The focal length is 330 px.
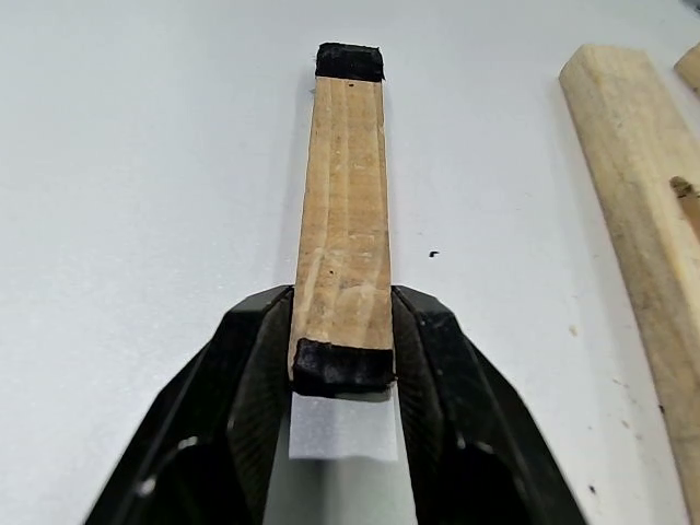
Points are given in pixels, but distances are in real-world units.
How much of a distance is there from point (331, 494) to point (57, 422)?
0.08 m

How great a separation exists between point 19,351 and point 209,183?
3.14 inches

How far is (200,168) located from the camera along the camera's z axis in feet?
0.43

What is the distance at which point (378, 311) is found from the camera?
95mm

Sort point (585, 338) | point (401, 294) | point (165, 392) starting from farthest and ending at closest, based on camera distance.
point (585, 338), point (401, 294), point (165, 392)

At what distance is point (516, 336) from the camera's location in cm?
11.3

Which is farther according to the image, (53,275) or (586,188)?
(586,188)

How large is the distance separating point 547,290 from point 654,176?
0.06 m

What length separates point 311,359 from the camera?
88 millimetres

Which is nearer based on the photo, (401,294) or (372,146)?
(401,294)

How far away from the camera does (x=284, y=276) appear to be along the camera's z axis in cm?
12.0

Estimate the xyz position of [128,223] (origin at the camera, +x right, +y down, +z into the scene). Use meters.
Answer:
(-0.079, -0.020, 0.118)

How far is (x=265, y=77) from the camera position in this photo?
16.0 cm

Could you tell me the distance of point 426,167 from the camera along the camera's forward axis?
0.474ft

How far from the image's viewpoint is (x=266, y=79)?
159 mm

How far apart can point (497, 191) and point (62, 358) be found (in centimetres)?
16.5

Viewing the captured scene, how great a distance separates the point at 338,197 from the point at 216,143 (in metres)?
0.06

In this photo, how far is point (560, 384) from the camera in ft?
0.35

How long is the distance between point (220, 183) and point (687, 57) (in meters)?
0.28

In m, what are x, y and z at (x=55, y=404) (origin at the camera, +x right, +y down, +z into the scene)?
(-0.082, 0.034, 0.091)

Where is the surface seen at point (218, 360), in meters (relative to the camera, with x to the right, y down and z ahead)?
(-0.025, 0.015, 0.063)

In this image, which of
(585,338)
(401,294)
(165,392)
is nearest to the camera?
(165,392)

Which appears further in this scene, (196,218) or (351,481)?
(196,218)
